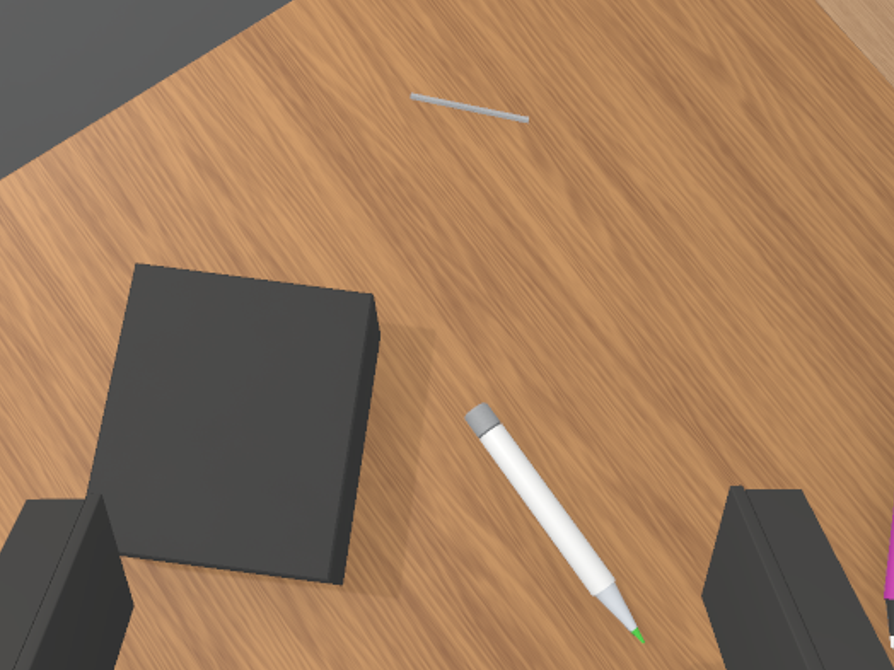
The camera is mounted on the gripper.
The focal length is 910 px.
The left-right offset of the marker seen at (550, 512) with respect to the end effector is 5.1 cm to the right.
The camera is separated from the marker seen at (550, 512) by 36.9 cm.
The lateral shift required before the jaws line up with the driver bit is 2.4 cm to the right.
